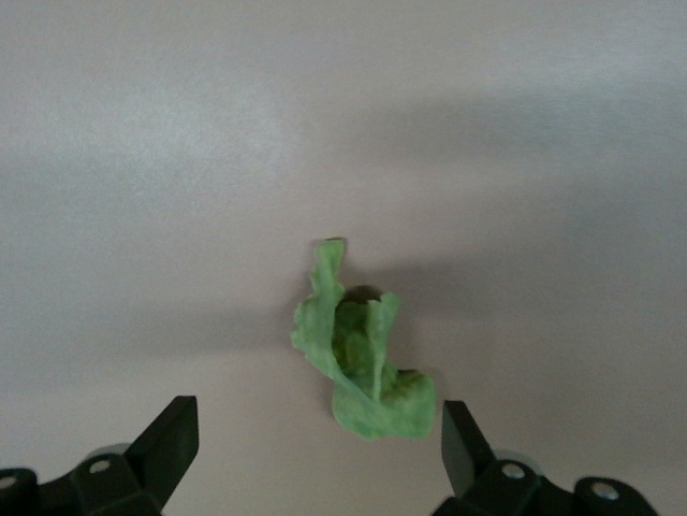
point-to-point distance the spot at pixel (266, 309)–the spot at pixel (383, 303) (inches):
3
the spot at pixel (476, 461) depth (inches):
4
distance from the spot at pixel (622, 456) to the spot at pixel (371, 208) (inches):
10
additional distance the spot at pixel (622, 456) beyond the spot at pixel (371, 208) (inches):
2
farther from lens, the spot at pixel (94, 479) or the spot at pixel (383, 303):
spot at pixel (383, 303)
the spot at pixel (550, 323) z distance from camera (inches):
10
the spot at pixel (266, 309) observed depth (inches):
10
